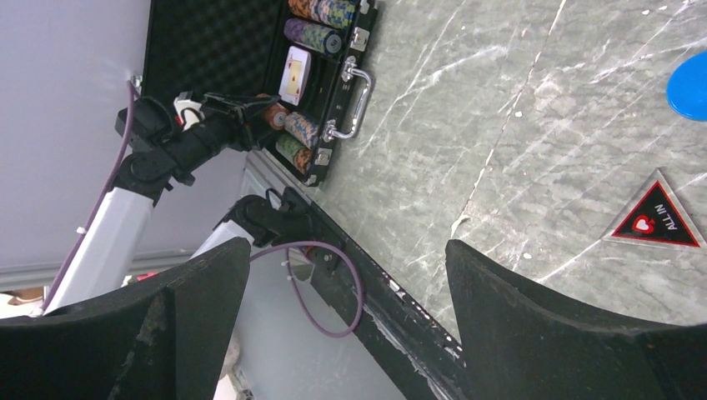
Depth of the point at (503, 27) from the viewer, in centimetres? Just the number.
38
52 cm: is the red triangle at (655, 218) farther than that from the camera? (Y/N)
N
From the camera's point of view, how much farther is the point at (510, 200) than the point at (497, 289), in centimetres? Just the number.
28
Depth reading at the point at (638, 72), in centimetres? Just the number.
29
